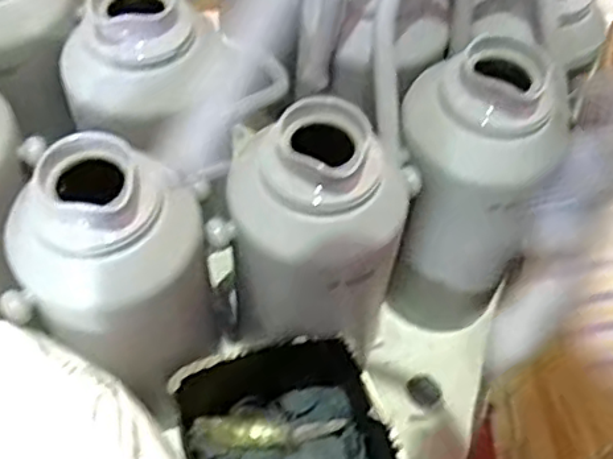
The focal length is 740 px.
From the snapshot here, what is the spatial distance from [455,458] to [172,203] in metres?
0.444

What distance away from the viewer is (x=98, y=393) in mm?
570

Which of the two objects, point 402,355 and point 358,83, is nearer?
point 358,83

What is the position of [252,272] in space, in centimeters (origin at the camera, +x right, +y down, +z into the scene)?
(-4.8, 3.9, 66.4)

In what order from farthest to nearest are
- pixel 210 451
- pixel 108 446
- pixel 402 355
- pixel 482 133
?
pixel 402 355 > pixel 210 451 > pixel 482 133 > pixel 108 446

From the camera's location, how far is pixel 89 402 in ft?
1.849

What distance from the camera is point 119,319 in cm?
59.9

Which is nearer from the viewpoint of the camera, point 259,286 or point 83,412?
point 83,412

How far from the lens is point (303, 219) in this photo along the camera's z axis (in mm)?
597

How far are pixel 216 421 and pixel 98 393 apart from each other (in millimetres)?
221

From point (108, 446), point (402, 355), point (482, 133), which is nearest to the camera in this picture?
point (108, 446)

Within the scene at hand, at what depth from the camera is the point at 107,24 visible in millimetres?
663

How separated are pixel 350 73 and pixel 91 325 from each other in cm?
36.0

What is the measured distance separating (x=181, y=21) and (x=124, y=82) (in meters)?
0.077

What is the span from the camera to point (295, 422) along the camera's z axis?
76.4cm

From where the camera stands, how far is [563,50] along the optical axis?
0.724 m

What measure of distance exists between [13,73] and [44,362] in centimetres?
33.5

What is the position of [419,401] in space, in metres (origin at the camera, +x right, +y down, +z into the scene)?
(0.126, 0.192, 0.823)

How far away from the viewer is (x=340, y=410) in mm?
760

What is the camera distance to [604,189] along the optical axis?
0.285 meters

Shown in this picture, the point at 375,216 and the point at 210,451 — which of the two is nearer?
the point at 375,216

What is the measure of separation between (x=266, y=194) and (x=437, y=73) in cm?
20.1

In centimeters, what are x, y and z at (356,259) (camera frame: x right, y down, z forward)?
(4.0, 2.4, 60.4)
